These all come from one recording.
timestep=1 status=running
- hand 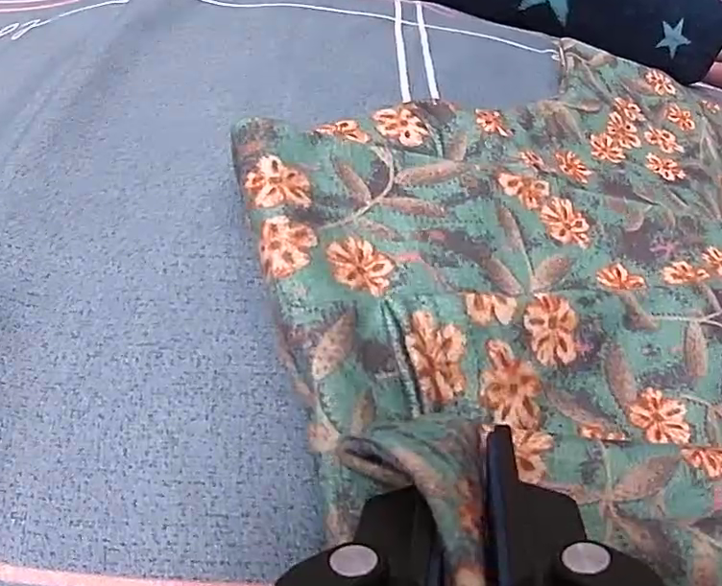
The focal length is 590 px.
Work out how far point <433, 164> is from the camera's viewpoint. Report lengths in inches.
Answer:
7.9
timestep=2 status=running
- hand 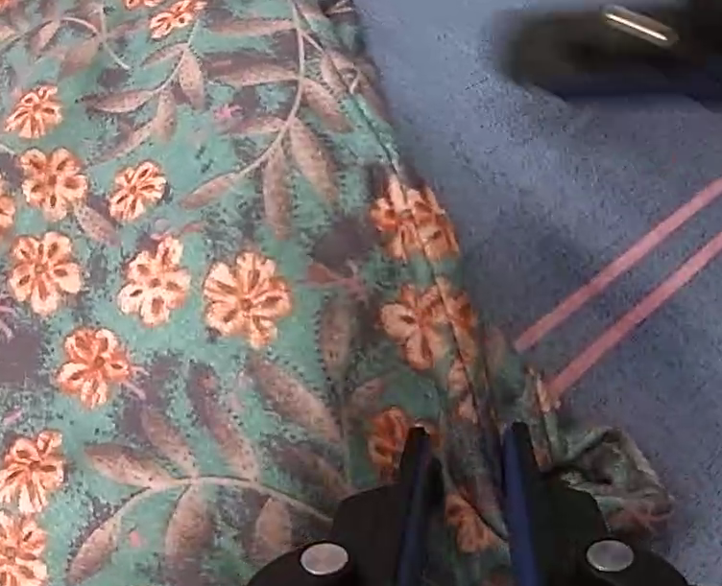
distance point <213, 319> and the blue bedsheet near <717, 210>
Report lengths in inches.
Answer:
6.2
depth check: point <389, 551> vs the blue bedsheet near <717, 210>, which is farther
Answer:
blue bedsheet near <717, 210>
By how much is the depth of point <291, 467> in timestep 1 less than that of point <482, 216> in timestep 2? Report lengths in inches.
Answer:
1.5
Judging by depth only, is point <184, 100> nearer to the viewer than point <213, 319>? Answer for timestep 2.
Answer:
No
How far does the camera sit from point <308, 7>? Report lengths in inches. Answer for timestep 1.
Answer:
11.5
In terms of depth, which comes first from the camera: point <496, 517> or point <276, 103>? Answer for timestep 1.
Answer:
point <496, 517>
